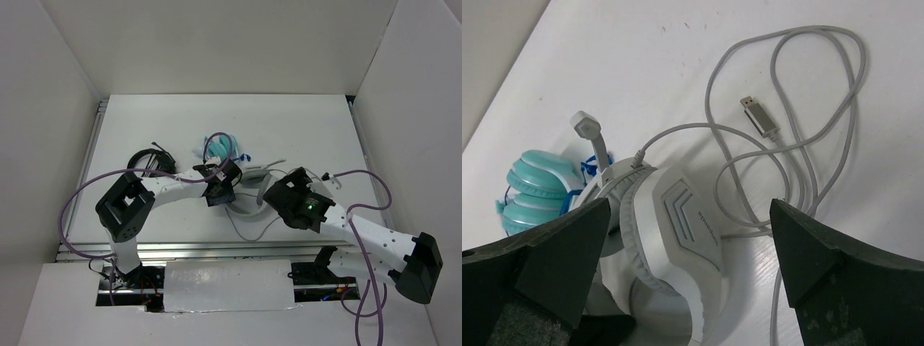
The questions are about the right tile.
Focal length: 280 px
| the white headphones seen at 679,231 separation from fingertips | 7.6 centimeters |
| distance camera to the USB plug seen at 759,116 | 28.1 centimeters |
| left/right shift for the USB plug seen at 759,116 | Right 6.5 centimeters |
